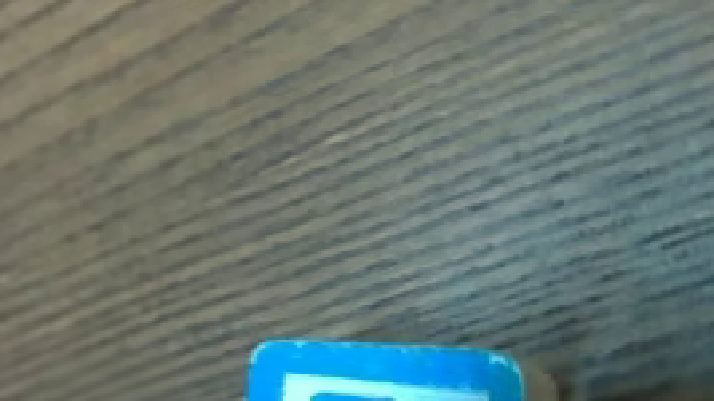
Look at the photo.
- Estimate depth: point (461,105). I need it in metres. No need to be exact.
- I'd say 0.13 m.
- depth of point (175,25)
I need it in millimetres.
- 151 mm from the camera.
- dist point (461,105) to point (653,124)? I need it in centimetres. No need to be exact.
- Estimated: 3 cm.
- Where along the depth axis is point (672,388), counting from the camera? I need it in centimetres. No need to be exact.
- About 11 cm.
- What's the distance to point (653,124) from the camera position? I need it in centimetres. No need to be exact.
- It's about 12 cm away.
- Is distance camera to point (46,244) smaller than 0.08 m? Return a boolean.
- false
